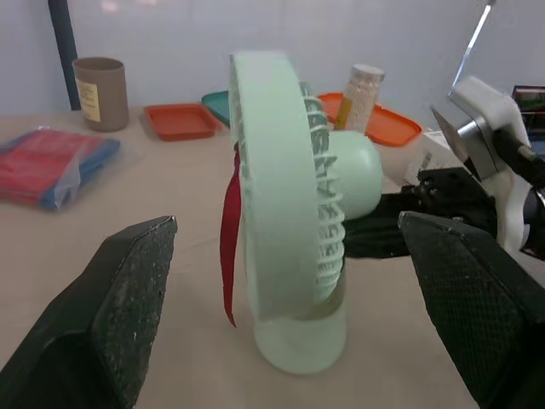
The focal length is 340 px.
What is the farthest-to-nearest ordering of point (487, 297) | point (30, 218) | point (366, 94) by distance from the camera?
point (366, 94) > point (30, 218) > point (487, 297)

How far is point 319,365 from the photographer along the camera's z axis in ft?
0.918

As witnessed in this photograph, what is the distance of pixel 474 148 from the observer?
17.0 centimetres

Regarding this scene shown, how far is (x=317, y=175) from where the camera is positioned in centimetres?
12.0

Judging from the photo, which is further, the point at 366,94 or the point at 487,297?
the point at 366,94

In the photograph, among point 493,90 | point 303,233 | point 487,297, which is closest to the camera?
point 487,297

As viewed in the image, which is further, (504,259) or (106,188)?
(106,188)

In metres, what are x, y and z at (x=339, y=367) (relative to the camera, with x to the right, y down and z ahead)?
(0.058, 0.139, 0.286)

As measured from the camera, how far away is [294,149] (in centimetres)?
11.8

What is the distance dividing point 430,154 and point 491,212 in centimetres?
33.6

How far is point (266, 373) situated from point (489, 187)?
212mm

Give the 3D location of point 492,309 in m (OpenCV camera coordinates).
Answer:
(0.042, 0.020, 0.063)

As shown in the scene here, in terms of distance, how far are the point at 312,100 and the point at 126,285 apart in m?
0.097

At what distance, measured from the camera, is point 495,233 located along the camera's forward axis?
0.629 ft

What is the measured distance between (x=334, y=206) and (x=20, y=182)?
1.280 ft

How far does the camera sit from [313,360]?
0.902 feet

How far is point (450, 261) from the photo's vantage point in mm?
75

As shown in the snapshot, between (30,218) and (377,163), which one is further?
(30,218)

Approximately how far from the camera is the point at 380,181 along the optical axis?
0.181 m

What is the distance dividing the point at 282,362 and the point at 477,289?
238 millimetres

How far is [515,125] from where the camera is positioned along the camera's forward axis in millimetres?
158

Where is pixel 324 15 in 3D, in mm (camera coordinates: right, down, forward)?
(131, -471, 831)

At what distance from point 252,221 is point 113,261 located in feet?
0.186
